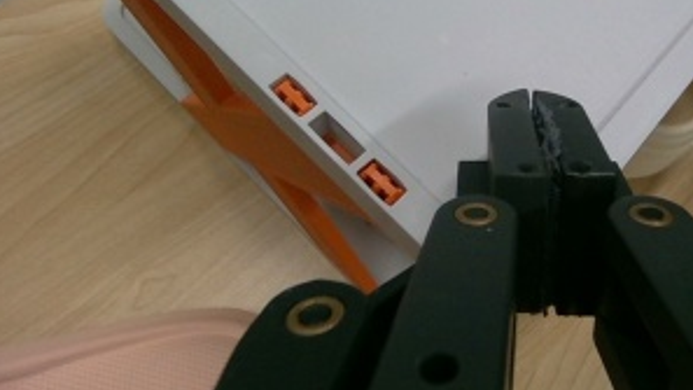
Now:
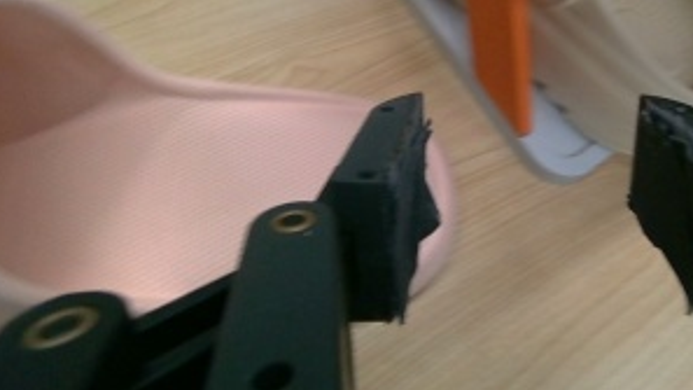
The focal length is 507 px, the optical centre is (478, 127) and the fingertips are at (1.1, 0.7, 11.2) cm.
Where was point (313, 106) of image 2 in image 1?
[156, 341]
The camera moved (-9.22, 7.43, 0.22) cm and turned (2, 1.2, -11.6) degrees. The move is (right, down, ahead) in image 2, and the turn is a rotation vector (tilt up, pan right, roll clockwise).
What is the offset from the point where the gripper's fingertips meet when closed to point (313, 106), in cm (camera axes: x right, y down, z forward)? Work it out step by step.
In image 1: (156, 341)
Lens distortion: small
With the camera's turn undone = (156, 341) rotated by (-2, -1.2, 11.6) degrees = (97, 293)
Parallax in x = 97 − 313 = -216 px
Pixels from centre = 97 − 478 = -381 px
Depth = (focal length × move right − pixels from centre × move ahead) / parallax = (507 × (-9.22) − (-381) × 0.22) / (-216) = (-4674.54 − (-83.82)) / (-216) = -4590.72 / (-216) = 21.3 cm
Right of the camera = (x − centre x) × depth / focal length = (313 − 478) × 21.3 / 507 = -6.9 cm
Down from the camera = (y − centre y) × depth / focal length = (106 − 127) × 21.3 / 507 = -0.9 cm
From the fingertips = (right, down, depth) − fingertips = (-6.9, -0.9, 21.3) − (1.1, 0.7, 11.2) = (-8.0, -1.6, 10.1) cm
Would closing now pinch that exact spot? no
